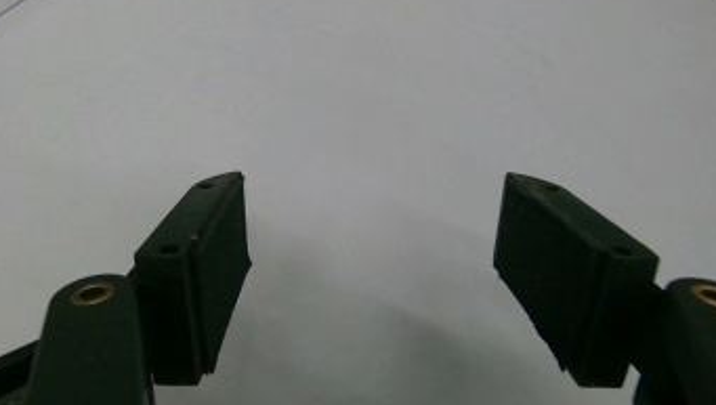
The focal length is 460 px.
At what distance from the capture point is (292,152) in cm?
14.8

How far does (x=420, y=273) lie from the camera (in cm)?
13.1

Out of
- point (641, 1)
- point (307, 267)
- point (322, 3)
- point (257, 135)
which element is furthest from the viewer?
point (641, 1)

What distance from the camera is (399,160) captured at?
15.5cm

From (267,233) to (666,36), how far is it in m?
0.24

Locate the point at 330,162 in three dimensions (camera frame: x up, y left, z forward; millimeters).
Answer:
(13, 9, 149)

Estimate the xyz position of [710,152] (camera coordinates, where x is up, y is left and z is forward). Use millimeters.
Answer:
(20, -142, 190)

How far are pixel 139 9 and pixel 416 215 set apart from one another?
140mm

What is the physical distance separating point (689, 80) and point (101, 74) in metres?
0.26

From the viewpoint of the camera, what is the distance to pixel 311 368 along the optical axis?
0.359 feet

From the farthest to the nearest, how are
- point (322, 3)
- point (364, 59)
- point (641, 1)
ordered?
point (641, 1)
point (322, 3)
point (364, 59)

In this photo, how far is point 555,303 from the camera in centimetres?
7.9

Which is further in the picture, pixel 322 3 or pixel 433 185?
pixel 322 3

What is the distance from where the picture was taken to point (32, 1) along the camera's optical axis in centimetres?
17.0

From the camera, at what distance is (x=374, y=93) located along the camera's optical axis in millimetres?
174

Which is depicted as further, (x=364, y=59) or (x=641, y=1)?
(x=641, y=1)

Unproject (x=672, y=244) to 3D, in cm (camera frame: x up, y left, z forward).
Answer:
(-1.4, -10.3, 15.6)

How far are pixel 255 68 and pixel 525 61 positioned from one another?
12.0 centimetres

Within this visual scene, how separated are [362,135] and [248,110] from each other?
0.04 metres

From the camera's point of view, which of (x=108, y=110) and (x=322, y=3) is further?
(x=322, y=3)

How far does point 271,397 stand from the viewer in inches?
4.09

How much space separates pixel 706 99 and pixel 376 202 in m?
0.17

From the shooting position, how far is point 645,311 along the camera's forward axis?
68 mm
